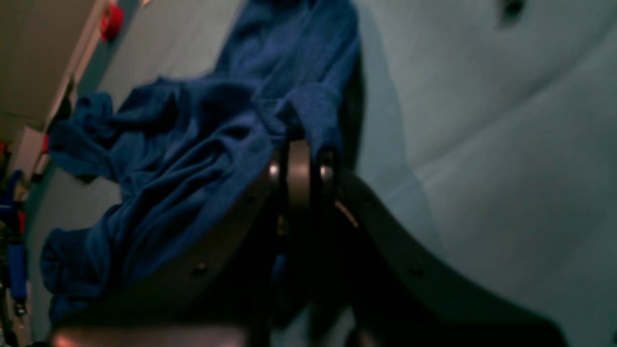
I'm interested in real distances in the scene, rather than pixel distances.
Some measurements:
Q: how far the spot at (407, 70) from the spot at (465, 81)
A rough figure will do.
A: I'd say 1 in.
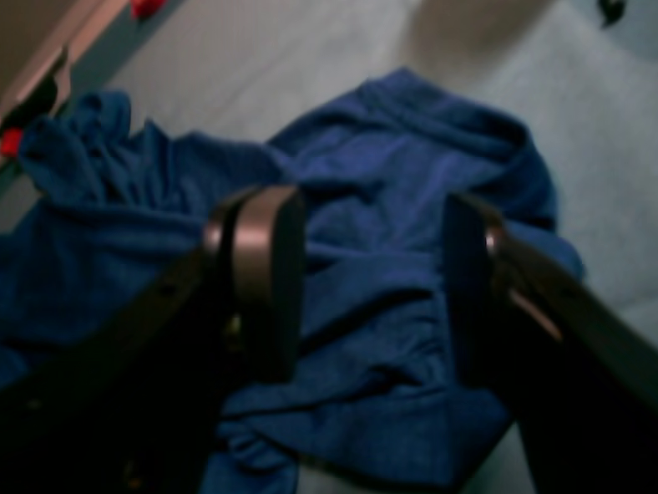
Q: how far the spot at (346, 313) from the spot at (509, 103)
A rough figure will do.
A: I'd say 5 in.
